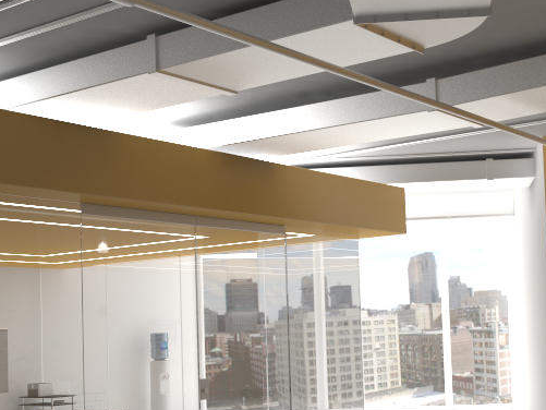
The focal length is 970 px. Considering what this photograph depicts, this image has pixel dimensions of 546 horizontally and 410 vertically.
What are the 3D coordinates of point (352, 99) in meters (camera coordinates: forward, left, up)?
(10.35, -0.85, 1.11)

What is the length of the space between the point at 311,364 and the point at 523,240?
5667mm

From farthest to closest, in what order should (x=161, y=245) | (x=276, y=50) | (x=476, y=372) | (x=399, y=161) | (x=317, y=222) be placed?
(x=476, y=372) → (x=399, y=161) → (x=317, y=222) → (x=161, y=245) → (x=276, y=50)

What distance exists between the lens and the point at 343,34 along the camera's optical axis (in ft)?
24.9

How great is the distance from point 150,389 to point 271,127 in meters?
3.26

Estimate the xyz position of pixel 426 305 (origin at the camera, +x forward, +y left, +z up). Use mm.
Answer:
(21481, -3456, -2265)

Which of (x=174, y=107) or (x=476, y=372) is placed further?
(x=476, y=372)

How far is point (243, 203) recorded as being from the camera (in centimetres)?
1177

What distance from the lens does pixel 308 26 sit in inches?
295

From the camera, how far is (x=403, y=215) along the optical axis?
1457cm

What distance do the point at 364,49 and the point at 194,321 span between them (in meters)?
4.81

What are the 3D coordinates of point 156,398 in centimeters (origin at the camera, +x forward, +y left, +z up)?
(1101, 132, -220)

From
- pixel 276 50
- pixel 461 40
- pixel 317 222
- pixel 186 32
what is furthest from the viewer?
pixel 317 222

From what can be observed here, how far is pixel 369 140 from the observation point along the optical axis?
11231mm

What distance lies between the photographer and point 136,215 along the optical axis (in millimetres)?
11098

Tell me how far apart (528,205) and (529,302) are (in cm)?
173

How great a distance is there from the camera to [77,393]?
1018 centimetres

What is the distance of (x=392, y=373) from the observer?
21409 mm

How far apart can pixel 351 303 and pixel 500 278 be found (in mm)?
8173

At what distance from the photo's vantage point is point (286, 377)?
1280 centimetres

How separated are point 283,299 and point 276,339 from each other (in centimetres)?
57

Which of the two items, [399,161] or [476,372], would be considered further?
[476,372]

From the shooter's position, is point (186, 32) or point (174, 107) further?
point (174, 107)
